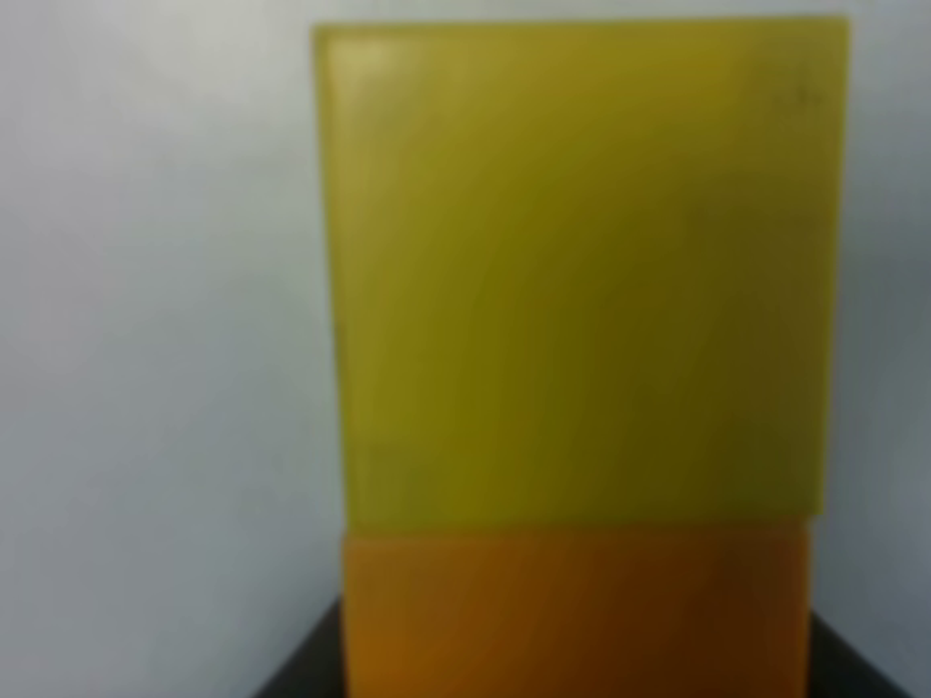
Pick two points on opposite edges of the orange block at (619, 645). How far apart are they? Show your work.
Physical span ≈ 4.4 cm
Endpoints: (344, 645), (807, 645)
Span in pixels = 807 - 344 = 463 px
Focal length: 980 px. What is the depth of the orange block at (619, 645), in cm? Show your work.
Distance from the camera = focal length · physical span / span in pixels = 980 · 4.4 / 463 = 9.3 cm
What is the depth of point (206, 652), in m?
0.100
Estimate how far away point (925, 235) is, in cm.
11.7
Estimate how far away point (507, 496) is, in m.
0.089
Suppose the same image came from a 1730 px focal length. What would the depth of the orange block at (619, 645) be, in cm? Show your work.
Distance from the camera = focal length · physical span / span in pixels = 1730 · 4.4 / 463 = 16.4 cm
